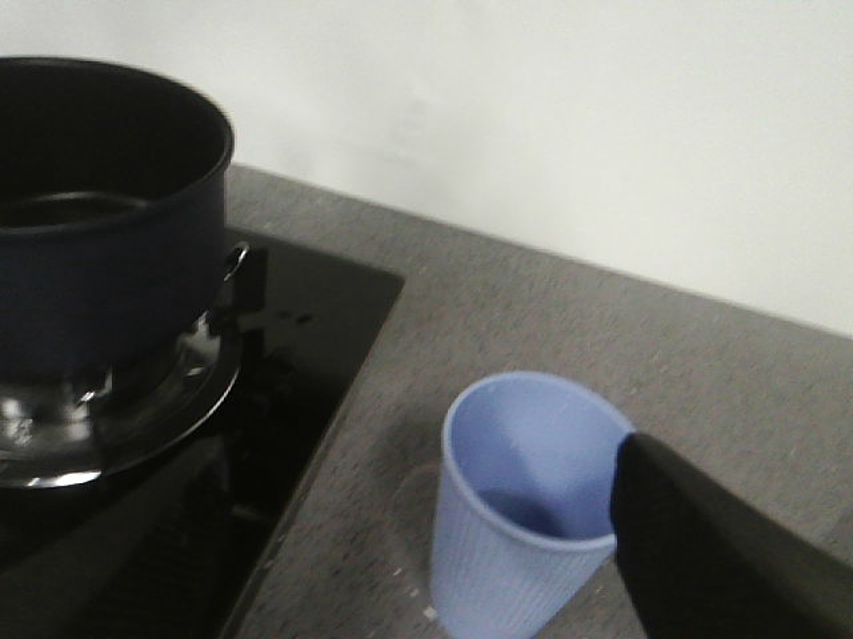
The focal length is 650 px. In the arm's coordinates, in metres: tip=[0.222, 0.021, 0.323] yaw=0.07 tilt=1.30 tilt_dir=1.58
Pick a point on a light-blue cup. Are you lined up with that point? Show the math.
Light-blue cup: at (531, 439)
Going straight down, the gripper lands: below the image
Gap right in the image ≈ 0.070 m
Gap up in the image ≈ 0.126 m
Image right, in the arm's axes = (cos(yaw), sin(yaw)) = (cos(0.07), sin(0.07)) = (0.998, 0.070)
Image up, in the arm's axes = (-sin(yaw), cos(yaw)) = (-0.070, 0.998)
Move = gap right × image right + gap up × image up = 0.070 × (0.998, 0.070) + 0.126 × (-0.070, 0.998) = (0.061, 0.131) m
Goal = tip + move = (0.222, 0.021) + (0.061, 0.131) = (0.283, 0.152) m
Distance to move = √(0.061² + 0.131²) = 0.145 m
Lined up (within 0.02 m)? 0.145 ≥ 0.02, so no
